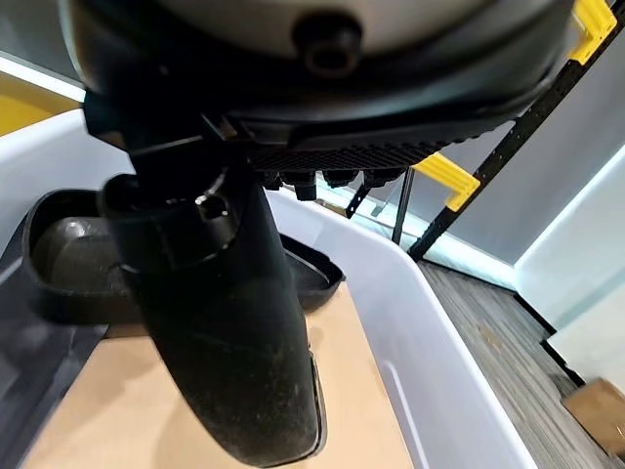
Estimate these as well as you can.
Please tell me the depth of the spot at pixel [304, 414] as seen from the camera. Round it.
10 cm
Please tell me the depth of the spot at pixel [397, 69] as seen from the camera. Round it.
5 cm
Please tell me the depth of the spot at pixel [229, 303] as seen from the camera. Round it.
7 cm
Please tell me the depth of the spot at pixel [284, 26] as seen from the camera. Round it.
4 cm
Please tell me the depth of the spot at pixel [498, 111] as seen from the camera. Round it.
5 cm
